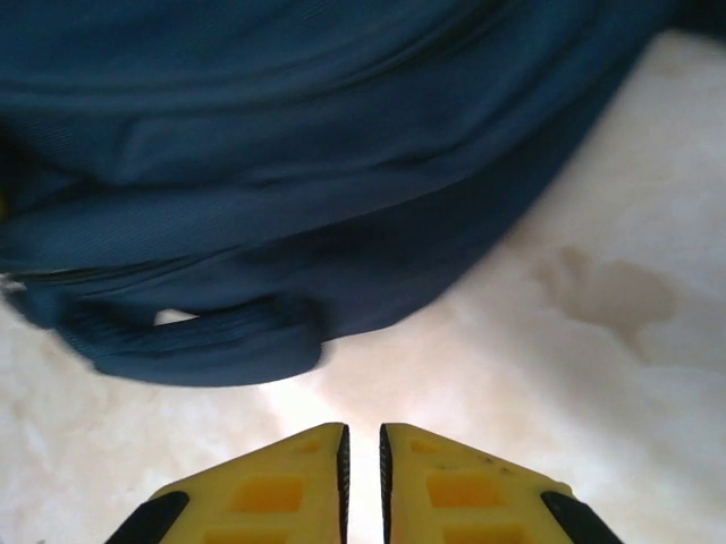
Going straight from the bag @ (284, 147) to the faint stain @ (613, 289) covers 11.4cm.
The camera sees the surface at (629, 88) at a depth of 14.8cm.
The estimated depth of the bag @ (284, 147) from the camera is 11.7cm.
For the surface at (330, 218) versus the surface at (579, 144), closer to the camera is the surface at (330, 218).
The estimated depth of the faint stain @ (613, 289) from the camera is 14.7cm.
distance from the surface at (330, 218) to the surface at (629, 88) is roughly 11.2cm
